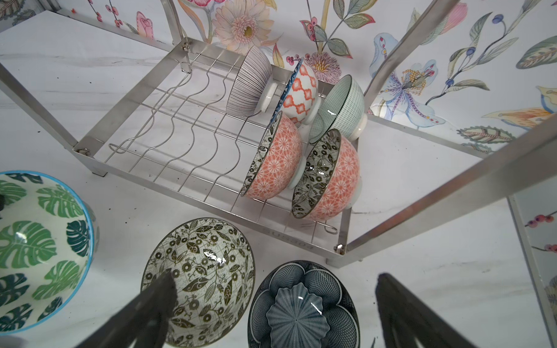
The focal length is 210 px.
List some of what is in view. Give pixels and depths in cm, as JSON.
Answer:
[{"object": "black-white floral bowl", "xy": [200, 279], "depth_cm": 26.2}, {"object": "dark blue bowl", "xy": [303, 311], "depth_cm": 25.5}]

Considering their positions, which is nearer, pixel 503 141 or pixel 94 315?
pixel 94 315

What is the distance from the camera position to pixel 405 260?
31.9 centimetres

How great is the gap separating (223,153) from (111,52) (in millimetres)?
371

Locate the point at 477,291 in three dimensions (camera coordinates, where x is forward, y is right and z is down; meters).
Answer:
(0.312, 0.290, 0.160)

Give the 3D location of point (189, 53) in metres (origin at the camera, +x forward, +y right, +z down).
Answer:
(0.417, -0.185, -0.235)

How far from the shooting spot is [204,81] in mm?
441

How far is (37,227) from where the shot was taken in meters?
0.214

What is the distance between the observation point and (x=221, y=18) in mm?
436

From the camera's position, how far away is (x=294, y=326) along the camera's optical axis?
247 millimetres

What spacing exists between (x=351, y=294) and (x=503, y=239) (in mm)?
292

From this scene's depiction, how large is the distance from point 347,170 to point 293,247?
0.465 feet

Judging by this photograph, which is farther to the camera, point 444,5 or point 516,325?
point 516,325

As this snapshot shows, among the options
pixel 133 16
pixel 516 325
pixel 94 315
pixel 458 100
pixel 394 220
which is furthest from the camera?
pixel 133 16

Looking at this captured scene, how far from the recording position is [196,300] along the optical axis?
249 millimetres

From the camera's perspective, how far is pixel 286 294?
25.7cm

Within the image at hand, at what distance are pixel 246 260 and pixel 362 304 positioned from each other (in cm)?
16.7

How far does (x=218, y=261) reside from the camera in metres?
0.272
